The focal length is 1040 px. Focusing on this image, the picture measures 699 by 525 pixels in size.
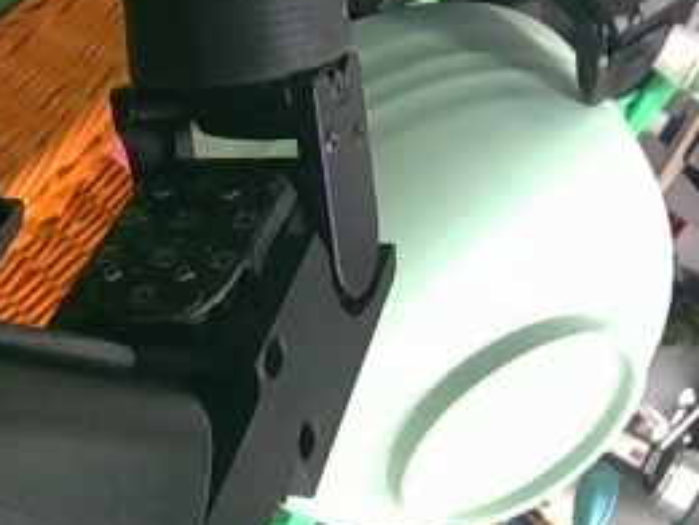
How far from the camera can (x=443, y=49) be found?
35.7cm

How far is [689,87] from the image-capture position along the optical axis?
116.0 centimetres

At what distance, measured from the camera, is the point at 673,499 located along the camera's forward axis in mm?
1159

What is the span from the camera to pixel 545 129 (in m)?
0.348
